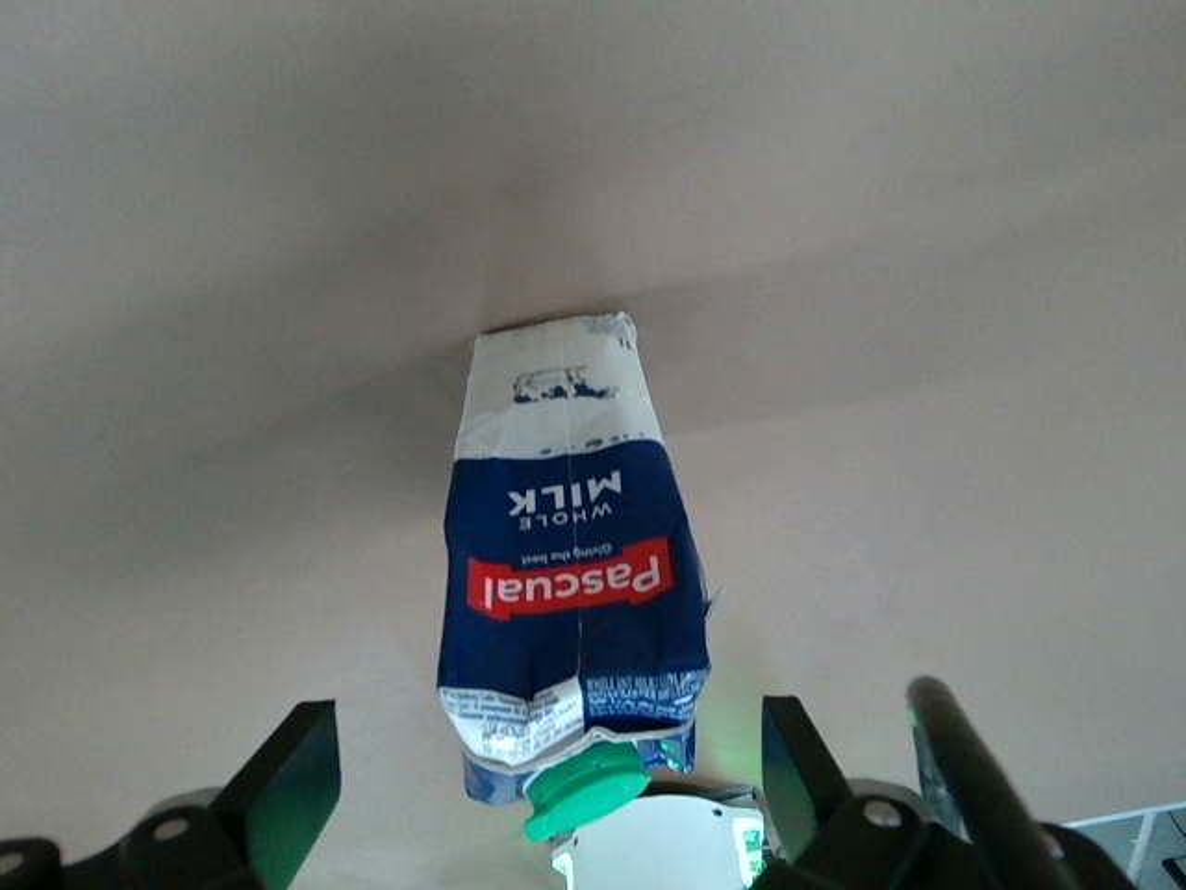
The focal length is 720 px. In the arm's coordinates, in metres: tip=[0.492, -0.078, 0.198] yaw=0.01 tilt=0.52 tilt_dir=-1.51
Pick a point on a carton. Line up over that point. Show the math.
Carton: at (571, 596)
Going straight down, the gripper lands at: (550, 664)
Gap right in the picture ≈ 0.005 m
Gap up in the picture ≈ 0.005 m
Picture right, in the arm's axes = (cos(yaw), sin(yaw)) = (cos(0.01), sin(0.01)) = (1.000, 0.010)
Picture up, in the arm's axes = (-sin(yaw), cos(yaw)) = (-0.010, 1.000)
Move = gap right × picture right + gap up × picture up = 0.005 × (1.000, 0.010) + 0.005 × (-0.010, 1.000) = (0.005, 0.005) m
Goal = tip + move = (0.492, -0.078) + (0.005, 0.005) = (0.497, -0.073) m
Distance to move = √(0.005² + 0.005²) = 0.007 m
Lined up before moving (within 0.02 m)? 0.007 < 0.02, so yes
